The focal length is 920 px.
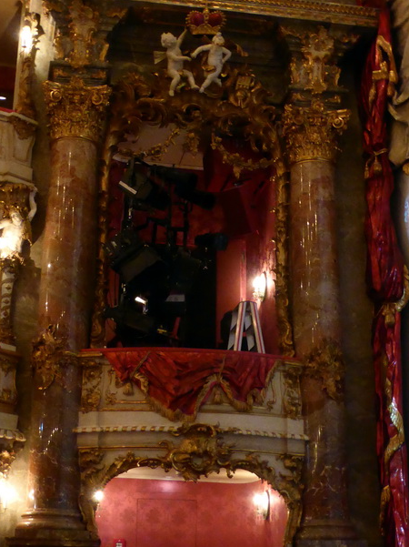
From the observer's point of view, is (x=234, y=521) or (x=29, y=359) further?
(x=234, y=521)

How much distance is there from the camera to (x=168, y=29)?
42.1ft

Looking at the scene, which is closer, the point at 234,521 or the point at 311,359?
the point at 311,359

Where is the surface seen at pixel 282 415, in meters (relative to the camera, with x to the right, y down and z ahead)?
(0.94, 1.72, 11.09)

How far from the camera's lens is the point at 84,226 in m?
11.5

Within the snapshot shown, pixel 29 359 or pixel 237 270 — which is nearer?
pixel 29 359

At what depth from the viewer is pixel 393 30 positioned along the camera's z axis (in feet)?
41.1

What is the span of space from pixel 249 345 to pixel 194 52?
157 inches

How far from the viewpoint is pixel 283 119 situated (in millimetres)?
12514

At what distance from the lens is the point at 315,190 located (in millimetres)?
12074

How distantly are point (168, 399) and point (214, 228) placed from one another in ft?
17.1

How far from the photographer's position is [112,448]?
10.6 m

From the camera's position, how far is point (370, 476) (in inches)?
446

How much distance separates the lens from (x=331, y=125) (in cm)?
1235

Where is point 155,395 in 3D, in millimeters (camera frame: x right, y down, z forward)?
(-569, 1425, 10717)

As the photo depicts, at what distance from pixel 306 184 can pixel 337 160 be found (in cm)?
85

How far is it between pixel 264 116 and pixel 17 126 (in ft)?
11.1

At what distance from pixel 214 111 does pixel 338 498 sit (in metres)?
5.47

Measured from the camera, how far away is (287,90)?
1256 cm

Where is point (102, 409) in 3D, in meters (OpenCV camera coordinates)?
(-1.20, 1.60, 10.80)

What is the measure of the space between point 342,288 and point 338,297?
37cm
